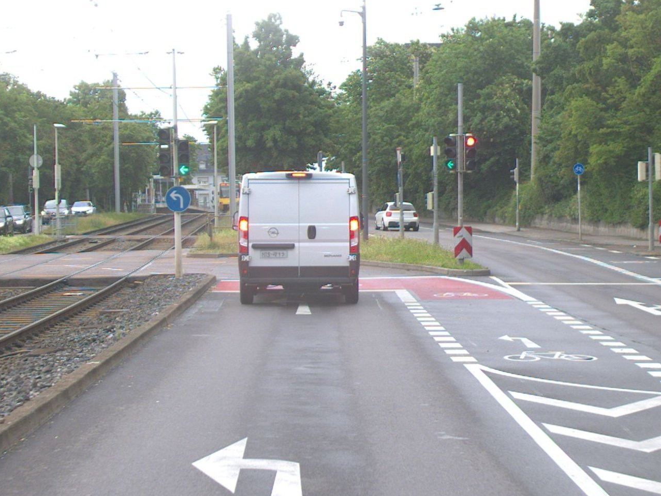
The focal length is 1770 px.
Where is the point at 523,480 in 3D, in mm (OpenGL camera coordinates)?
(1121, -1344, -10336)

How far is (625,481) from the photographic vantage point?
33.8 ft

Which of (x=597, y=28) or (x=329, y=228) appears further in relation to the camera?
(x=597, y=28)

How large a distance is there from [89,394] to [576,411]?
4026 millimetres

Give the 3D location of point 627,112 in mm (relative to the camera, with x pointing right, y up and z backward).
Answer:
(11803, 5366, -70590)

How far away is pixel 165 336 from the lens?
72.3 ft

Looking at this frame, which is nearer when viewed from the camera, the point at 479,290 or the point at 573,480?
the point at 573,480

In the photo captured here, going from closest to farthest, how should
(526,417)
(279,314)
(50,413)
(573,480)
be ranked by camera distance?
1. (573,480)
2. (50,413)
3. (526,417)
4. (279,314)

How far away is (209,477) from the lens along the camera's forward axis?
1041 cm

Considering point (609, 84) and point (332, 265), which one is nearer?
point (332, 265)

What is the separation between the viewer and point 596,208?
7686cm

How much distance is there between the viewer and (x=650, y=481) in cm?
1030

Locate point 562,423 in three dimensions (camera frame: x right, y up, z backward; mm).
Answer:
(1717, -1289, -13089)

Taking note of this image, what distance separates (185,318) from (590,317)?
584cm

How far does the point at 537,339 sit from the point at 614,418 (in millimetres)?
7776

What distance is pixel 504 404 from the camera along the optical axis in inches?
569

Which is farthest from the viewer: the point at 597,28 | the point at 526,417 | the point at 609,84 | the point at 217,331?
the point at 597,28

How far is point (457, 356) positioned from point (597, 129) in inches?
1995

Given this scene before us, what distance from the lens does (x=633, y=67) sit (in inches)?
2828

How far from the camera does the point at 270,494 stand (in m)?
9.79

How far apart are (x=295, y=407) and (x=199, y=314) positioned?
12.8 m

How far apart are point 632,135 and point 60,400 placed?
191 feet

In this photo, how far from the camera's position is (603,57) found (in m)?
76.5
